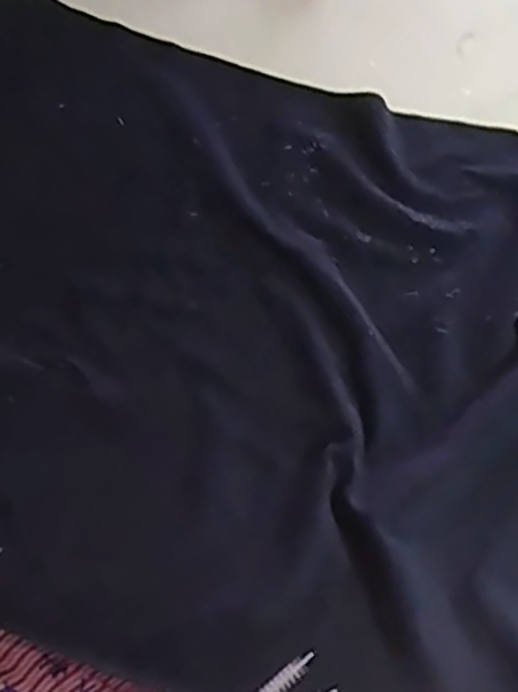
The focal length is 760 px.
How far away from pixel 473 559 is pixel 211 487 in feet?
0.537

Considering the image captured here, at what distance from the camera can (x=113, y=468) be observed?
47.9 cm

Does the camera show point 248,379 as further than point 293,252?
No

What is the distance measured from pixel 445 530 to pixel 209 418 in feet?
0.526

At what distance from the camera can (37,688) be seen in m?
0.547

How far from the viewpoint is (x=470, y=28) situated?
660 millimetres

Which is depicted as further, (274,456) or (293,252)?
(293,252)

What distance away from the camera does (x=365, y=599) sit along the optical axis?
45.2 centimetres

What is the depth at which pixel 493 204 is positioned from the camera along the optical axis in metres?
0.587

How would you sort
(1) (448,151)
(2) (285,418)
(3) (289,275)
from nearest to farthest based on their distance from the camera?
(2) (285,418) < (3) (289,275) < (1) (448,151)

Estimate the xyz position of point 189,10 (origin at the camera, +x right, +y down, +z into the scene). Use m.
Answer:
(-0.062, -0.301, 0.656)

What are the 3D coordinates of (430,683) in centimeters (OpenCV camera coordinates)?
(9.5, 18.6, 43.8)

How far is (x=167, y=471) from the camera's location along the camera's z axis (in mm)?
476

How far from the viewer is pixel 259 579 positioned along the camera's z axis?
45.3 cm

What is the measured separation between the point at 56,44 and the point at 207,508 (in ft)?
1.350

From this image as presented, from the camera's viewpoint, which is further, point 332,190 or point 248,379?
point 332,190

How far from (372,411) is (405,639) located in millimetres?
136

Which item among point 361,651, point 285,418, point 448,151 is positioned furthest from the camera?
point 448,151

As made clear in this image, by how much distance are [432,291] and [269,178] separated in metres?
0.154

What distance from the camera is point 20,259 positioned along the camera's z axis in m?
0.535

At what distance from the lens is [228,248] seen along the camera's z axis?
1.806 ft

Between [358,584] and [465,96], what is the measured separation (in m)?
0.414

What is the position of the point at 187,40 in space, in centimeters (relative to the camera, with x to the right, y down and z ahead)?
(-6.3, -26.6, 63.9)
